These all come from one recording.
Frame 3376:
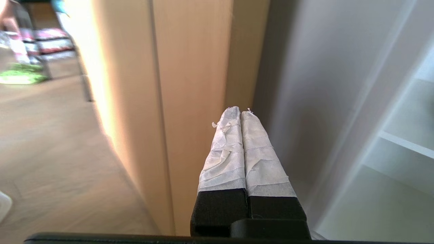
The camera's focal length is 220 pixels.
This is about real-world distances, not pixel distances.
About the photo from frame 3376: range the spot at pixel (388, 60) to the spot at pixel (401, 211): 74.8 cm.
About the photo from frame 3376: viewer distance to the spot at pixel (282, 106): 52.2 cm.
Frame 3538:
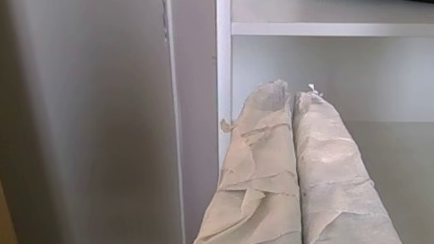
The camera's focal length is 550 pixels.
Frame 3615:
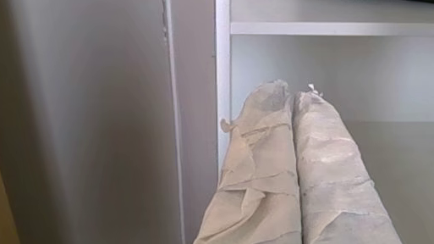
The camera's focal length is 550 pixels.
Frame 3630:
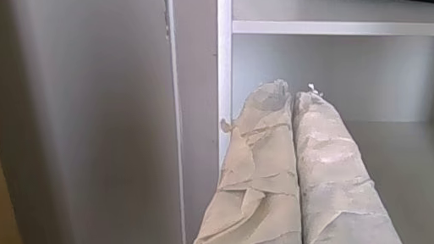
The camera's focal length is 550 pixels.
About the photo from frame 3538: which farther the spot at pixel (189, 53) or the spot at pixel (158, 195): The spot at pixel (158, 195).
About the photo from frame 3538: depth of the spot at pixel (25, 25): 57.9 cm.
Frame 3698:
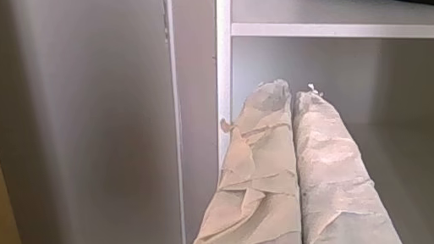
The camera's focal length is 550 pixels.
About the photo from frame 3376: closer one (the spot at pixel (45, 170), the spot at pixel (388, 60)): The spot at pixel (388, 60).
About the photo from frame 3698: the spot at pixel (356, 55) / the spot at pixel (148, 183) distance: 67.6 cm.
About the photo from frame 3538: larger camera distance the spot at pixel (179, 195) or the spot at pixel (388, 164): The spot at pixel (388, 164).
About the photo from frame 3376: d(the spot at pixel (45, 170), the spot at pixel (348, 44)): 132.1 cm.
